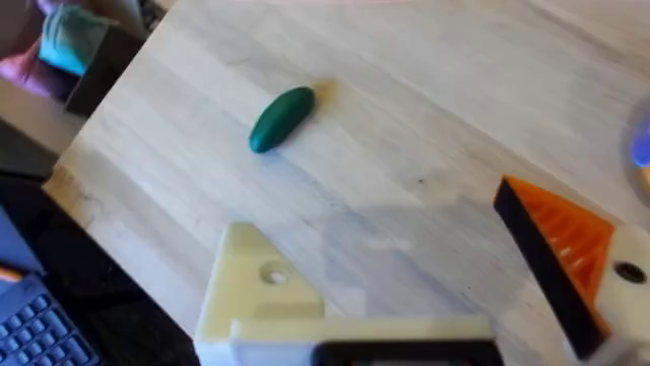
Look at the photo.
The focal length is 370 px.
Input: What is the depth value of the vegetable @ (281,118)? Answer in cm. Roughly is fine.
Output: The vegetable @ (281,118) sits about 40 centimeters away.
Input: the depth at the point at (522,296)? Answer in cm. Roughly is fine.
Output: 34 centimeters.
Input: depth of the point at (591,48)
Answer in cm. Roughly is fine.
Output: 37 centimeters from the camera.
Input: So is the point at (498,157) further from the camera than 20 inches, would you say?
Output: no
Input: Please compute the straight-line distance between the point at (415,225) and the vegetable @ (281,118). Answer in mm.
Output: Straight line: 182 millimeters.
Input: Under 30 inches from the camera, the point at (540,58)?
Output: yes
